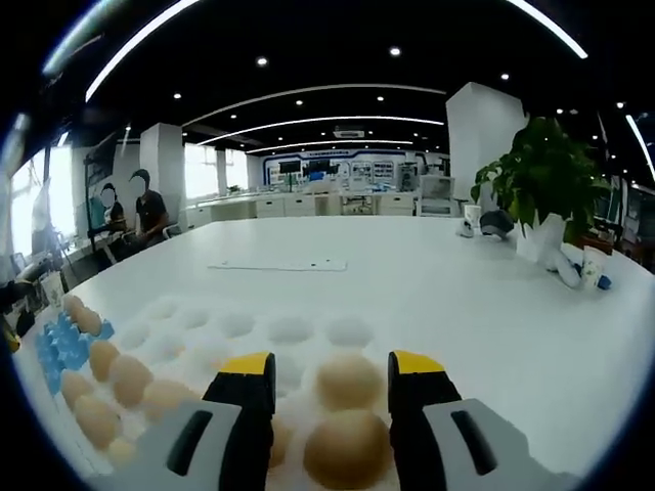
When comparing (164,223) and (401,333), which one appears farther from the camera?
(164,223)

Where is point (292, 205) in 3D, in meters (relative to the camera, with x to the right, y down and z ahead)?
(-0.486, -0.609, 2.629)

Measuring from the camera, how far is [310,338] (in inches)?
6.81

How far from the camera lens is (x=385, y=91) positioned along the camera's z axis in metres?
3.347

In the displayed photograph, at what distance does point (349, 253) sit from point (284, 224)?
411 millimetres

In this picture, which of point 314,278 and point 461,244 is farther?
point 461,244

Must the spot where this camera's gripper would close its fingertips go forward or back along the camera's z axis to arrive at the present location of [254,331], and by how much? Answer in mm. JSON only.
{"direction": "forward", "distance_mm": 50}

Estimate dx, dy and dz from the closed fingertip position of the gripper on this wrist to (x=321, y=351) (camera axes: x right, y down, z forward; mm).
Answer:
(-18, 21, 29)

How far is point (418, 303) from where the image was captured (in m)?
0.269

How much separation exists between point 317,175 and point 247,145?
12.690ft

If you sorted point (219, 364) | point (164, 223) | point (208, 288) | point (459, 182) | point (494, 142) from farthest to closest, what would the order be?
point (459, 182) > point (494, 142) > point (164, 223) > point (208, 288) > point (219, 364)

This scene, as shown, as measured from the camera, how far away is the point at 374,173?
5945 millimetres

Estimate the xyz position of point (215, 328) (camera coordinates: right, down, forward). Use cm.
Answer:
(-11.1, 7.2, 17.7)

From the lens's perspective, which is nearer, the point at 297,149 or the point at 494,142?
the point at 494,142

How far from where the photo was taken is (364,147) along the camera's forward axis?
569.8cm

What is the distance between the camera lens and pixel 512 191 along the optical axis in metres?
0.339

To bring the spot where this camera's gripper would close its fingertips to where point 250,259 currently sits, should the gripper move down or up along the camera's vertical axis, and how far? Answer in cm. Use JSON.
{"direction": "up", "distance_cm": 4.3}

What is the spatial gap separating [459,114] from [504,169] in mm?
3441

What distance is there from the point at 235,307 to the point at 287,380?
11.8 centimetres

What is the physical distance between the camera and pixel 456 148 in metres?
2.890

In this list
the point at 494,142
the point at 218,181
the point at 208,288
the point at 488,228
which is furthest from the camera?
the point at 218,181

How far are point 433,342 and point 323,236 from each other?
0.450 metres

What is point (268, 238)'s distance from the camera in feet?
2.005

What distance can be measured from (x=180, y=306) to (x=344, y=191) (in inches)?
111.70

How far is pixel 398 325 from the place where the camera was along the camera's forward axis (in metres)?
0.230

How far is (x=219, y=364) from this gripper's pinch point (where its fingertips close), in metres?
0.102

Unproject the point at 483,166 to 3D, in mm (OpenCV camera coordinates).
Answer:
(2129, -1225, 2284)
